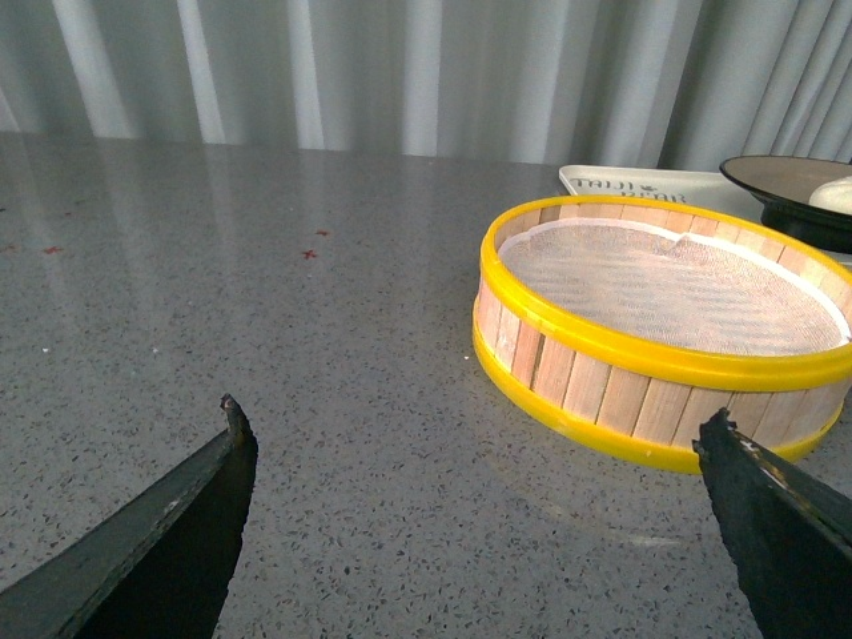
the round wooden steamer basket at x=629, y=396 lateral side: right
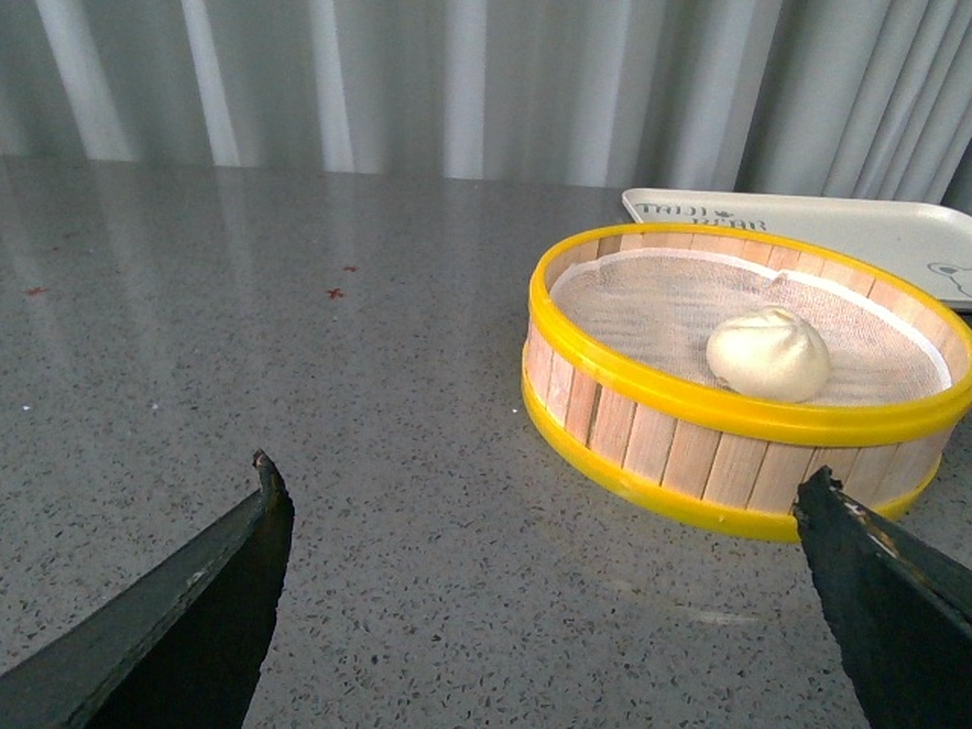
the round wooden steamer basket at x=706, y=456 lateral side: right
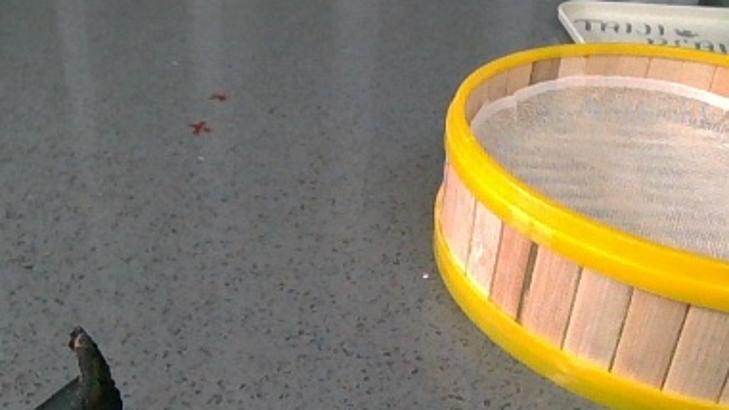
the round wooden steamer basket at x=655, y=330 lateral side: right
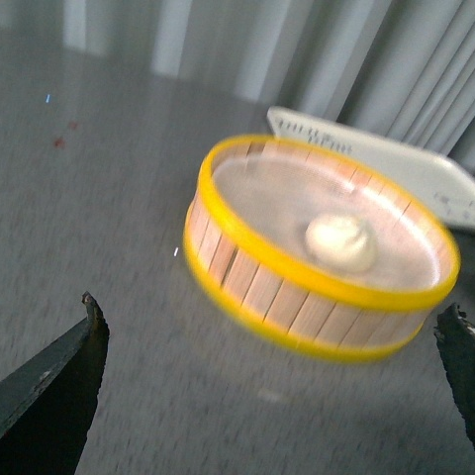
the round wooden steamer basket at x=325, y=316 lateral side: right
